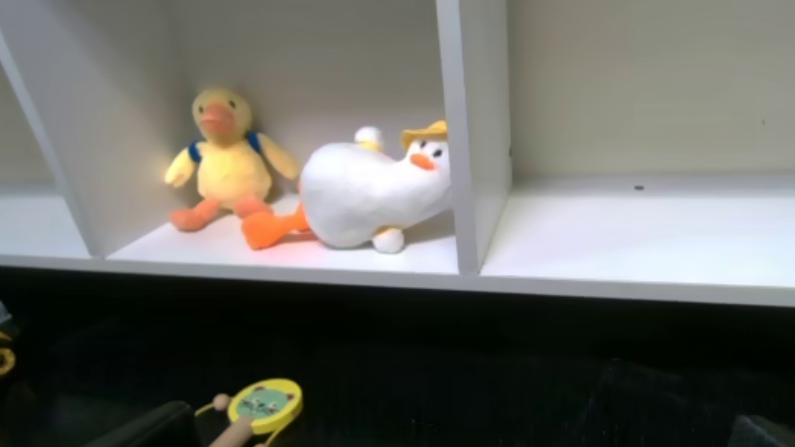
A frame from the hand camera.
How far do I shift left or right to line up with the yellow duck at pixel (234,181)? Answer in millimetres. Tell me briefly.
Roughly 189 millimeters to the left.
The white goose plush at pixel (373,195) — how far ahead of the fingertips along the approach axis? Answer in millimetres. Tell me briefly.
Around 250 millimeters forward.
After a 190 millimeters push forward along its pointing axis, is the end effector still shy of the yellow duck at pixel (234,181)? True or false?
true
Quick check: fingertips to the rattle at pixel (265,405), along the approach axis, how far? Answer in millimetres. Tell me briefly.
The rattle at pixel (265,405): 178 millimeters.
Does the extended centerline of the gripper come within 43 millimeters of the white goose plush at pixel (373,195)? True or false?
false
How far to the side of the end effector does the rattle at pixel (265,405) lie? Answer in millimetres. Tell me briefly.
Roughly 121 millimeters to the left for the rattle at pixel (265,405).
